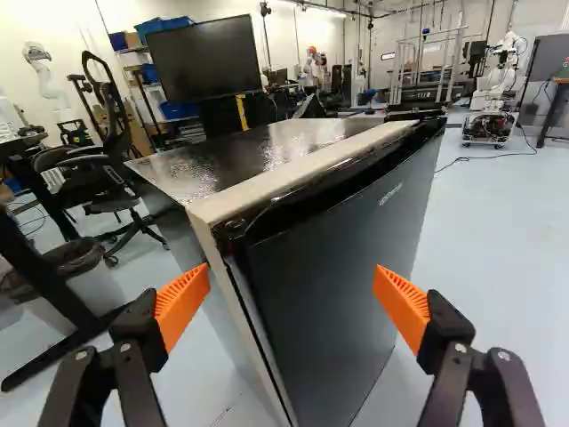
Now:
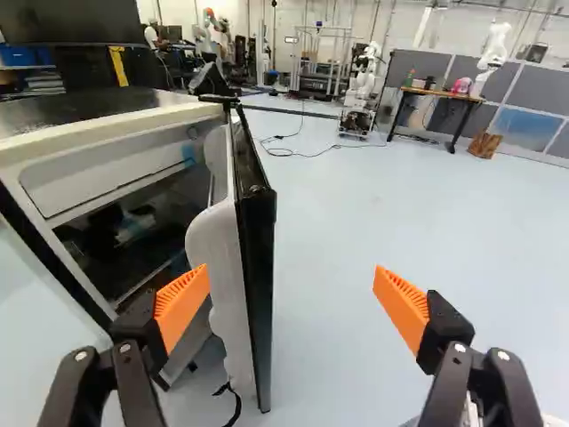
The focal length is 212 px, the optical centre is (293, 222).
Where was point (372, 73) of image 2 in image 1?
[514, 67]
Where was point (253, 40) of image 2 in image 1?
[349, 66]
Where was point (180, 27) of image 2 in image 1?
[285, 69]
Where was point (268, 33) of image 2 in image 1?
[364, 55]
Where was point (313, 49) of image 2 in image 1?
[415, 59]
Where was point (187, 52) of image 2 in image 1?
[290, 90]
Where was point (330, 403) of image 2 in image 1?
out of view
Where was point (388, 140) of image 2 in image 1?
[539, 145]
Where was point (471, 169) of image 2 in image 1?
out of view
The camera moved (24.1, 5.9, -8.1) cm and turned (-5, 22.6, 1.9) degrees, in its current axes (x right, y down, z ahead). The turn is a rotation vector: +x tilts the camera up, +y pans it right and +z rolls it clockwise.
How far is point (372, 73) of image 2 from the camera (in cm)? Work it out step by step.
In image 1: (514, 67)
Lens distortion: too large to triangulate
Depth by eye ≈ 268.8 cm
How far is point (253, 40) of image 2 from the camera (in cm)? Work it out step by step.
In image 1: (349, 66)
Lens distortion: small
With the camera's turn undone = (349, 66) rotated by (5, -22.6, -1.9) degrees = (259, 39)
Disparity in x = 259 − 253 = 6 px, too small to triangulate
Depth by eye ≈ 744.8 cm
